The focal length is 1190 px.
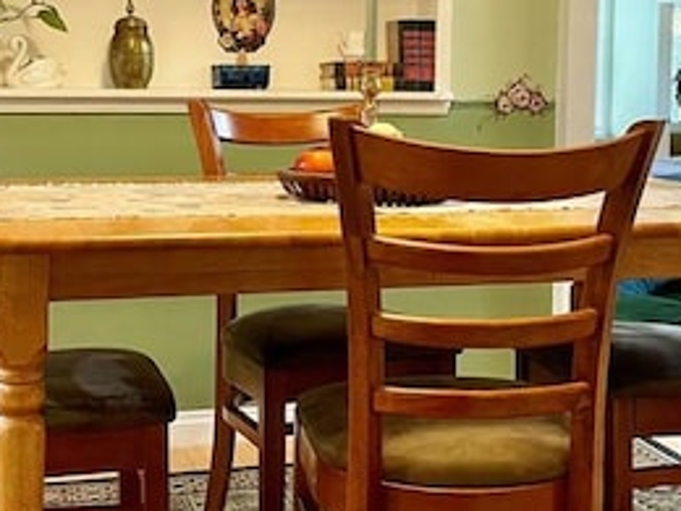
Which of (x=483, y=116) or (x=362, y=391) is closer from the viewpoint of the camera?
(x=362, y=391)

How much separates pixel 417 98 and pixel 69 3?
988 millimetres

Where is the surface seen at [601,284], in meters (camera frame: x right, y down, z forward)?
(0.34, 0.04, 1.58)

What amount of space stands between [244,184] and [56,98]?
0.94m

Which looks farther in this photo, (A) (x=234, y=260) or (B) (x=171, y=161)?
(B) (x=171, y=161)

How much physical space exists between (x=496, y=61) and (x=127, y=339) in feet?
4.25

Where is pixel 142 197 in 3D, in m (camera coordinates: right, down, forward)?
(-0.34, -0.10, 2.02)

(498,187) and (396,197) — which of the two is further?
(396,197)

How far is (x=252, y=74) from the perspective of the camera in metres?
3.22

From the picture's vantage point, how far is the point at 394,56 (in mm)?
3342

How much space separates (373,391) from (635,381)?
66 cm

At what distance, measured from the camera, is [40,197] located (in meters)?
2.00

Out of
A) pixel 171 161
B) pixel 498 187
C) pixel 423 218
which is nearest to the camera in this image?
pixel 498 187

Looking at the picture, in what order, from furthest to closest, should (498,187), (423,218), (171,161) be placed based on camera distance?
(171,161) → (423,218) → (498,187)

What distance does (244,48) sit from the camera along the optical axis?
130 inches

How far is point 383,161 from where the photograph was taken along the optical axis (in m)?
1.43

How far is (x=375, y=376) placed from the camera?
60.8 inches

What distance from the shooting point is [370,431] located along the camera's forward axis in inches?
61.5

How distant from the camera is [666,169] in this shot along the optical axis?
742cm

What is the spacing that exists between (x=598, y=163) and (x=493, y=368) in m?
2.17

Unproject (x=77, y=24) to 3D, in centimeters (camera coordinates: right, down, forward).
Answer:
(-72, -63, 317)

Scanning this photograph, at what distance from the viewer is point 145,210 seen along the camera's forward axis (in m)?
1.84

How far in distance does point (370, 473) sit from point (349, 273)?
263 mm
